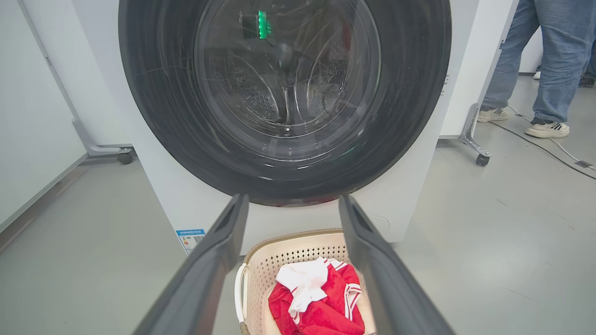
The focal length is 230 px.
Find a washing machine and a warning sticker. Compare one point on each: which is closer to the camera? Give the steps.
Washing machine: pixel (278, 93), depth ≈ 40.1 cm
Warning sticker: pixel (191, 236), depth ≈ 52.2 cm
Comparison: 40.1 < 52.2
Answer: washing machine
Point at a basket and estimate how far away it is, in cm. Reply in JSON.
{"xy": [294, 248], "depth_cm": 49.1}
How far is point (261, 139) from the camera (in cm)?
43.2
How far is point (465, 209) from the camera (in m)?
0.728
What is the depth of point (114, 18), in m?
0.280
